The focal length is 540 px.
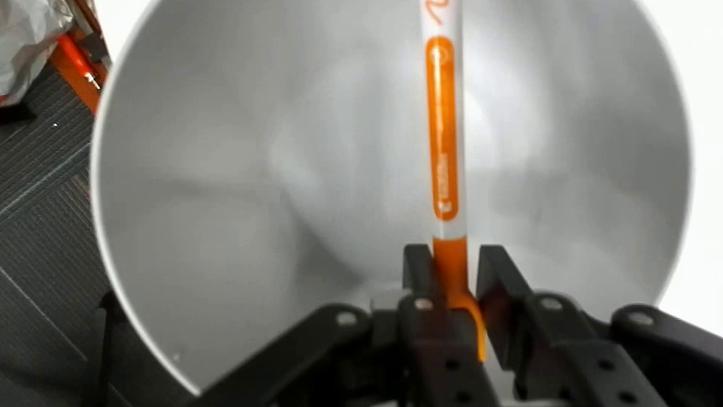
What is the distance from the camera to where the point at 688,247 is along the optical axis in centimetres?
22.5

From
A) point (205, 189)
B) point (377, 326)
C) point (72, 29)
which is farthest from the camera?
point (72, 29)

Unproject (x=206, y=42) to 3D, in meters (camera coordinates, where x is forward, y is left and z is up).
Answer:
(0.158, 0.045, 0.047)

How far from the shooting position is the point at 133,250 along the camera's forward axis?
15.7 centimetres

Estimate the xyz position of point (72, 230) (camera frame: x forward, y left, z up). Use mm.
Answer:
(994, 533, -49)

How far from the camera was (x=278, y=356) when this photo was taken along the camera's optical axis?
0.346 ft

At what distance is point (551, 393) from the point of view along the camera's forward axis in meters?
0.103

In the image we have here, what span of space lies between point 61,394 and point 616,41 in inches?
48.77

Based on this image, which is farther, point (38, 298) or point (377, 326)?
point (38, 298)

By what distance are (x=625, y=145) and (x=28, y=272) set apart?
1116 millimetres

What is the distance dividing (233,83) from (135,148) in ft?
0.135

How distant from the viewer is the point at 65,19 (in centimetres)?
85.0

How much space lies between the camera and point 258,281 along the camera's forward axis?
0.200 m

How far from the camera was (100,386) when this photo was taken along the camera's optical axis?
0.920m

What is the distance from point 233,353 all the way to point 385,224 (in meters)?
0.080

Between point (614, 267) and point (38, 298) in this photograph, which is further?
point (38, 298)

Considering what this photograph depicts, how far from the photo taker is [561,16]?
167 millimetres

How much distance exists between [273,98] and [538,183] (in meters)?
0.107

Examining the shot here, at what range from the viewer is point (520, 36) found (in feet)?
0.613

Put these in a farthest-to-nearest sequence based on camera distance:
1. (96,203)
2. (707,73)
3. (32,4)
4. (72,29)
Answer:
(72,29) → (32,4) → (707,73) → (96,203)

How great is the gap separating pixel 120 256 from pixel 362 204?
97 millimetres

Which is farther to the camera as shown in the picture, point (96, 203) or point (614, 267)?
point (614, 267)

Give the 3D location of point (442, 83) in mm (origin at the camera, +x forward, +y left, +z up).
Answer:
(136, -20, 30)
